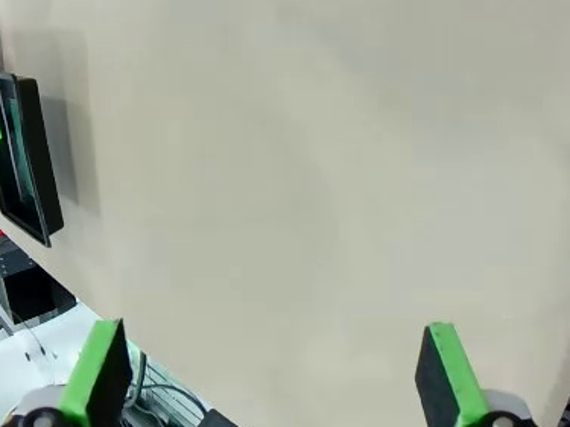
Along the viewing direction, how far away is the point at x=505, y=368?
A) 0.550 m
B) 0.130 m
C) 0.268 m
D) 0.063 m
C

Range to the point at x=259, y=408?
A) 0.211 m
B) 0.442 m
B

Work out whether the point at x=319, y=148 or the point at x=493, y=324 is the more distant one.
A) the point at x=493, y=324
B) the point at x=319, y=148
B

